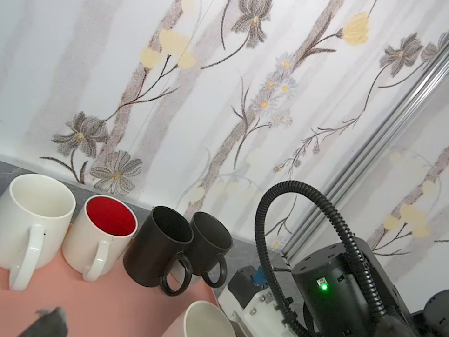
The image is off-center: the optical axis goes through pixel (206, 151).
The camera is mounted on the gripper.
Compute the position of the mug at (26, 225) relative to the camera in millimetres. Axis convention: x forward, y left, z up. 366, 226, -82
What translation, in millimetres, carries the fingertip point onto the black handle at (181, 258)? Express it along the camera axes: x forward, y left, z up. 395, 57, -106
